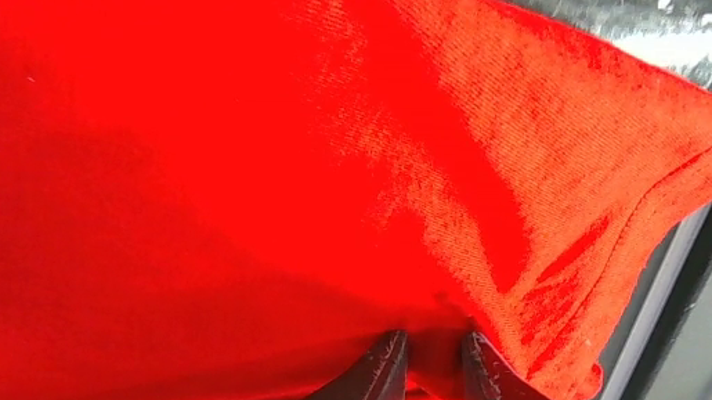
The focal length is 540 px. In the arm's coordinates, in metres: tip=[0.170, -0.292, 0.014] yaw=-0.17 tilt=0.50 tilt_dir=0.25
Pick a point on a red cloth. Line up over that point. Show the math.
Red cloth: pixel (277, 152)
Where the gripper would land: (427, 346)
Offset right in the picture ≈ -0.031 m
Offset up in the picture ≈ 0.064 m
Picture right, in the arm's axes = (cos(yaw), sin(yaw)) = (cos(-0.17), sin(-0.17)) = (0.986, -0.169)
Picture up, in the arm's axes = (-sin(yaw), cos(yaw)) = (0.169, 0.986)
Move = offset right × picture right + offset up × picture up = -0.031 × (0.986, -0.169) + 0.064 × (0.169, 0.986) = (-0.020, 0.068) m
Goal = tip + move = (0.170, -0.292) + (-0.020, 0.068) = (0.150, -0.224) m
Distance to move = √((-0.020)² + 0.068²) = 0.071 m
Already lined up (within 0.02 m)? 0.071 ≥ 0.02, so no
